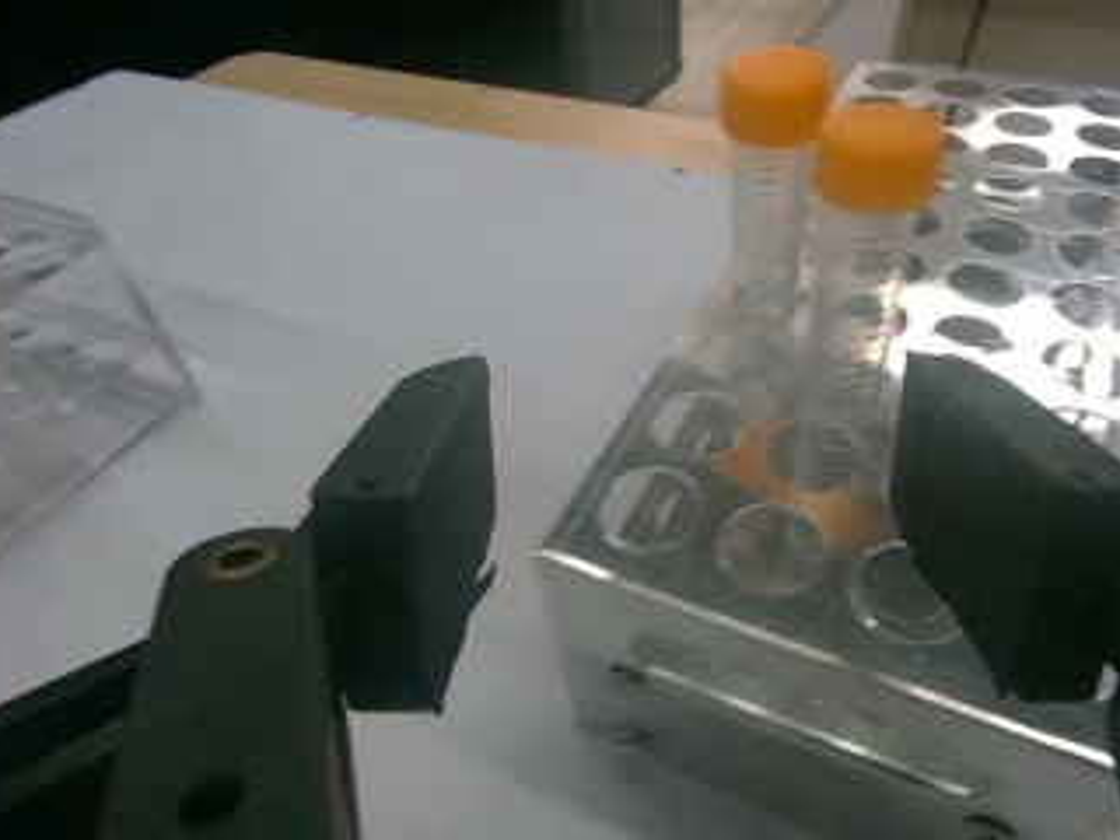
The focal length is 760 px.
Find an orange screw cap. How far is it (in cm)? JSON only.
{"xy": [778, 78], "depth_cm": 14.0}
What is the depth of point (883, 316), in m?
0.14
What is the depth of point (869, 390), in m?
0.16
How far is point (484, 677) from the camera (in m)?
0.20
